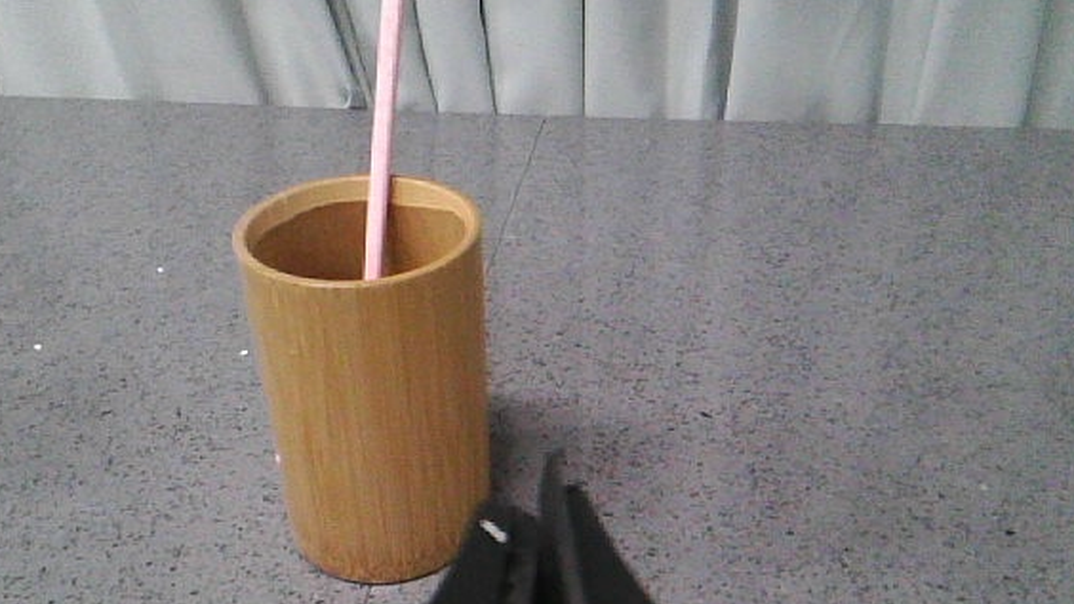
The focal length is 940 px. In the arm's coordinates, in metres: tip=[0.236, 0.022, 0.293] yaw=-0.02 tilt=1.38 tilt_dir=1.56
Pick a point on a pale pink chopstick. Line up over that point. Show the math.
Pale pink chopstick: at (385, 94)
Spot straight below the gripper: below the image
Gap right in the image ~ -0.050 m
Gap up in the image ~ 0.232 m
Image right, in the arm's axes = (cos(yaw), sin(yaw)) = (cos(-0.02), sin(-0.02)) = (1.000, -0.020)
Image up, in the arm's axes = (-sin(yaw), cos(yaw)) = (0.020, 1.000)
Move = gap right * image right + gap up * image up = -0.050 * (1.000, -0.020) + 0.232 * (0.020, 1.000) = (-0.045, 0.233) m
Target = tip + move = (0.236, 0.022) + (-0.045, 0.233) = (0.191, 0.255) m
Length of the move = sqrt((-0.045)**2 + 0.233**2) = 0.237 m
Lined up to begin with (within 0.02 m)? 0.237 >= 0.02, so no
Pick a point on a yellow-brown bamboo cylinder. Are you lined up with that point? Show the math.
Yellow-brown bamboo cylinder: at (364, 380)
Spot straight below the gripper: below the image
Gap right in the image ~ -0.057 m
Gap up in the image ~ 0.158 m
Image right, in the arm's axes = (cos(yaw), sin(yaw)) = (cos(-0.02), sin(-0.02)) = (1.000, -0.020)
Image up, in the arm's axes = (-sin(yaw), cos(yaw)) = (0.020, 1.000)
Move = gap right * image right + gap up * image up = -0.057 * (1.000, -0.020) + 0.158 * (0.020, 1.000) = (-0.054, 0.159) m
Target = tip + move = (0.236, 0.022) + (-0.054, 0.159) = (0.182, 0.181) m
Length of the move = sqrt((-0.054)**2 + 0.159**2) = 0.168 m
Lined up (within 0.02 m)? 0.168 >= 0.02, so no
